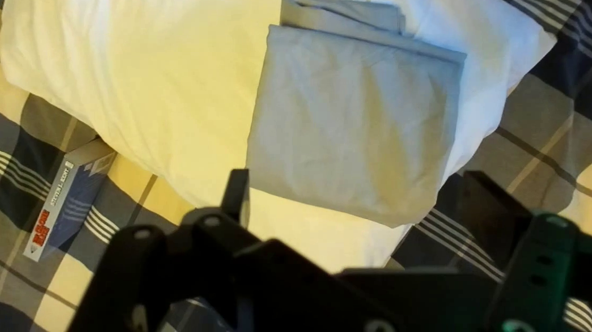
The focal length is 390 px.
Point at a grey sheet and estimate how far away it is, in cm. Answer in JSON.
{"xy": [352, 132], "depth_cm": 40.4}
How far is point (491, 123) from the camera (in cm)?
45.9
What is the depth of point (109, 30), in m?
0.50
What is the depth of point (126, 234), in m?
0.11
